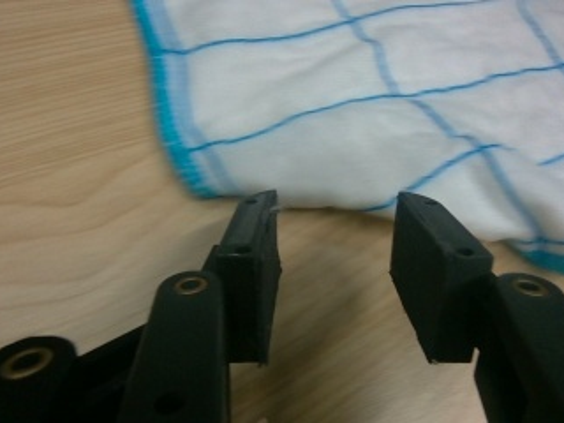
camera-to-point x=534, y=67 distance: 17.1cm
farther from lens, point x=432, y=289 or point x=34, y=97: Point x=34, y=97
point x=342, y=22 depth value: 17.2cm
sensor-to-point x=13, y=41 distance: 14.9cm
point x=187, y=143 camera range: 13.4cm
